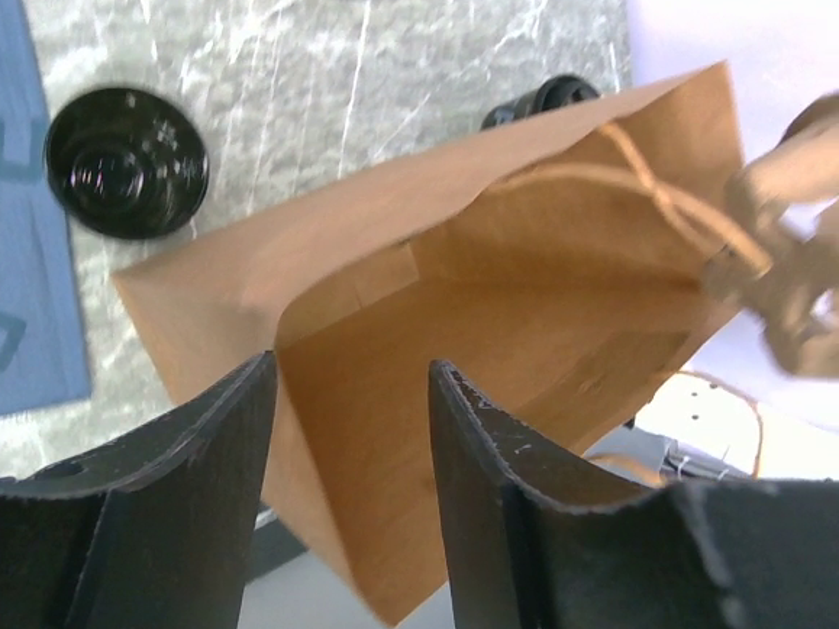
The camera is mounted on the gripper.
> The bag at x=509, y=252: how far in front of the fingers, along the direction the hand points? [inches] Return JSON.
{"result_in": 8.7}
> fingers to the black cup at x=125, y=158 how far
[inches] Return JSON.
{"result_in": 12.8}
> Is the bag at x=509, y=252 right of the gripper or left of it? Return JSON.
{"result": "right"}
